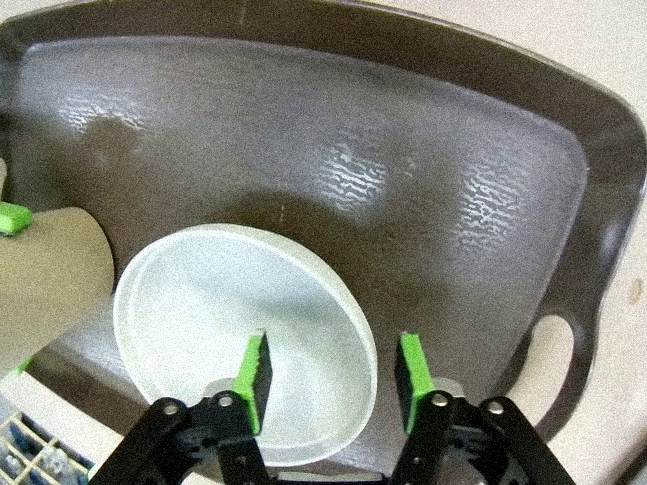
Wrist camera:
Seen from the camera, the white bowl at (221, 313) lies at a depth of 157 mm.
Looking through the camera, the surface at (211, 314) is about 156 mm away.
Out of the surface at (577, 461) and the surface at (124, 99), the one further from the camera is the surface at (577, 461).
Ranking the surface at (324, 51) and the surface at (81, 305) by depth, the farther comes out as the surface at (81, 305).
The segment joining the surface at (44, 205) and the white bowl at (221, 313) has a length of 164 mm.
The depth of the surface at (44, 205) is 200 mm.
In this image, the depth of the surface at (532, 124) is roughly 136 mm.
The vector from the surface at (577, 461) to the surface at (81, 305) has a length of 345 mm.
